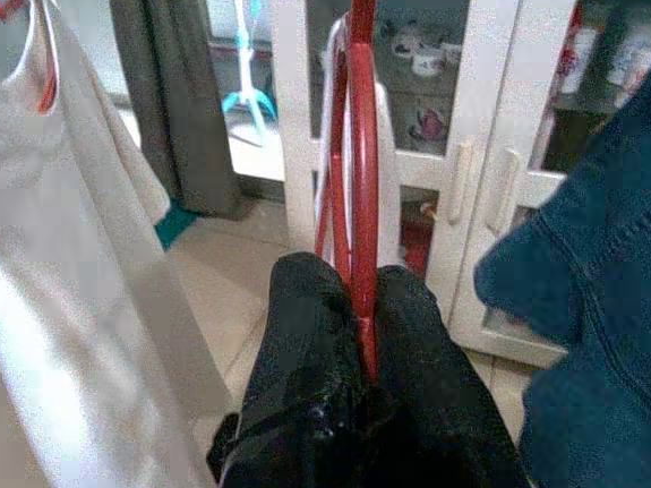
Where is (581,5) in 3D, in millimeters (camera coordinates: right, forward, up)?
(341, 617, 318)

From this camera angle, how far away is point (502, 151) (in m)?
0.709

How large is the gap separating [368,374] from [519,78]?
26.37 inches

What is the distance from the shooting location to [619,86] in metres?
0.669

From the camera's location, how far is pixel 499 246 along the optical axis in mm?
428

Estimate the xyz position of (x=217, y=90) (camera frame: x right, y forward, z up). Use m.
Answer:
(-0.280, 1.193, 0.401)

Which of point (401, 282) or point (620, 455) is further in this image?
point (620, 455)

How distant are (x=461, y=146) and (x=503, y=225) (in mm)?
160

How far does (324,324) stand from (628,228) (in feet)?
0.947

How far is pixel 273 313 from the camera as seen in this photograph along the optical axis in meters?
0.075

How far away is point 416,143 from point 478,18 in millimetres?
236

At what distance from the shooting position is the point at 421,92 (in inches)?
31.09

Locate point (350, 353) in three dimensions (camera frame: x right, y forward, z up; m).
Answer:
(0.004, 0.066, -0.016)

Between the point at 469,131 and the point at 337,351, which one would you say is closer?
the point at 337,351

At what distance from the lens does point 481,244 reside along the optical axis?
2.694 ft

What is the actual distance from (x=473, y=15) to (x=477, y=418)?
25.91 inches

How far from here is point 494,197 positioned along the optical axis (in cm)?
76.0

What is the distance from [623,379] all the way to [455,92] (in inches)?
19.10

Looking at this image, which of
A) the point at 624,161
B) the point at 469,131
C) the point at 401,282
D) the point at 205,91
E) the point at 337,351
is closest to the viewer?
the point at 337,351

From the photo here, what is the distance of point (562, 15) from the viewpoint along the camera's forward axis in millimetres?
571

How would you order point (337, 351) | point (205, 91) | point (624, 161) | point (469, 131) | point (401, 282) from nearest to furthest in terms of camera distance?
point (337, 351) < point (401, 282) < point (624, 161) < point (469, 131) < point (205, 91)

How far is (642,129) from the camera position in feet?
0.874
